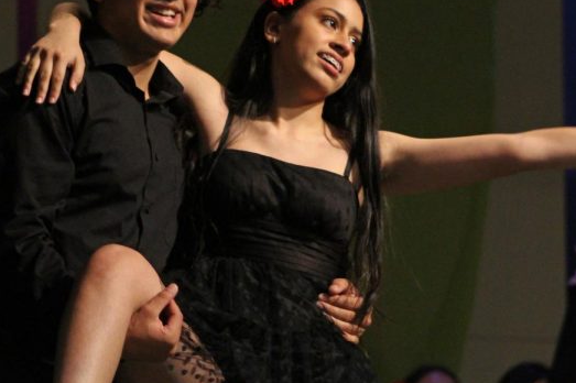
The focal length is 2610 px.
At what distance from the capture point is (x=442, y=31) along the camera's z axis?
41.4 feet

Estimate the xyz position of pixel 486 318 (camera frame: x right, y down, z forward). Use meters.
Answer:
(1.05, 0.67, 13.83)

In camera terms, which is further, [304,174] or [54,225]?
[304,174]

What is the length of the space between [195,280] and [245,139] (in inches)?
21.0

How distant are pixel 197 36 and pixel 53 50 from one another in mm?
7179

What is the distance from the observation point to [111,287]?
14.8 ft

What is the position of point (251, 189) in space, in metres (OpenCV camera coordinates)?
(-0.08, 0.00, 5.68)

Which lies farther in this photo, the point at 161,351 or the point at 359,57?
the point at 359,57

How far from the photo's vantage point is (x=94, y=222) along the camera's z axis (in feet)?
15.9

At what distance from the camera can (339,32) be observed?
6.04 m

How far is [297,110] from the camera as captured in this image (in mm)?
6054

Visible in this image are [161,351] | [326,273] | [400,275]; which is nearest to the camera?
[161,351]

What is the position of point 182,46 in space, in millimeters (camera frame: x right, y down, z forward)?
(-488, -668, 12041)

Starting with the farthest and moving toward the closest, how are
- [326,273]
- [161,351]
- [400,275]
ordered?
[400,275]
[326,273]
[161,351]

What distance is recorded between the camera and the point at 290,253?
5672 mm

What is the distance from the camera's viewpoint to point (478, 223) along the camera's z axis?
41.5ft

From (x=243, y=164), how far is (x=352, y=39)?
507mm

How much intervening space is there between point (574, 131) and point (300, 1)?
824 millimetres

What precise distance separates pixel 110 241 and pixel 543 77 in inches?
373

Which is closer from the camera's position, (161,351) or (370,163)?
(161,351)

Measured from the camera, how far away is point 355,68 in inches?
243

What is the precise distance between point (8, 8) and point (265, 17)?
21.8ft

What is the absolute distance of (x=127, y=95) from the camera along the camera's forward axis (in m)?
5.09
